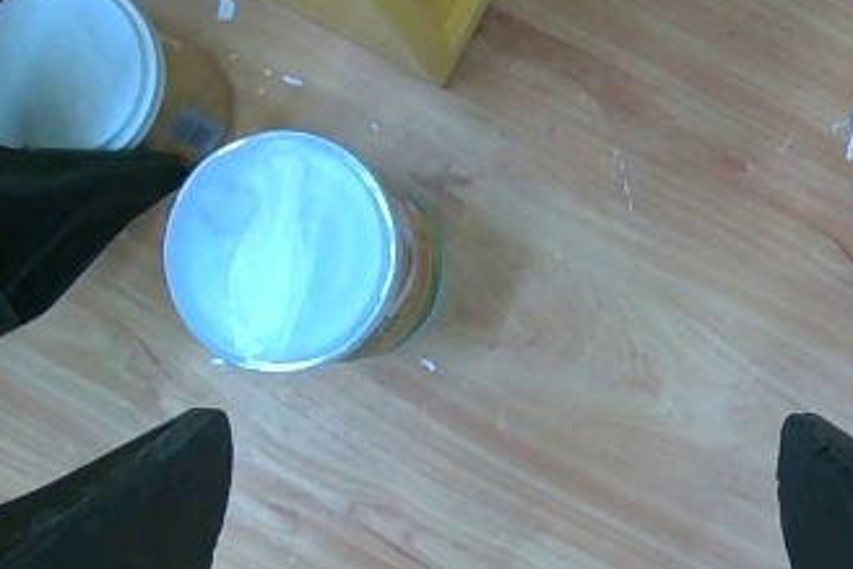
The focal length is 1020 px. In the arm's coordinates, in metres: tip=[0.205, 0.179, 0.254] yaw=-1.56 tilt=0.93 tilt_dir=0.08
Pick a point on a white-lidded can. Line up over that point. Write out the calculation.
White-lidded can: pixel (300, 263)
Going straight down, the gripper lands at: (581, 395)
Offset right in the image ~ -0.083 m
Offset up in the image ~ 0.042 m
Image right, in the arm's axes = (cos(yaw), sin(yaw)) = (cos(-1.56), sin(-1.56)) = (0.011, -1.000)
Image up, in the arm's axes = (-sin(yaw), cos(yaw)) = (1.000, 0.011)
Move = offset right * image right + offset up * image up = -0.083 * (0.011, -1.000) + 0.042 * (1.000, 0.011) = (0.041, 0.083) m
Goal = tip + move = (0.205, 0.179) + (0.041, 0.083) = (0.246, 0.262) m
Length of the move = sqrt(0.041**2 + 0.083**2) = 0.093 m
Lined up to begin with (within 0.02 m)? 0.093 >= 0.02, so no
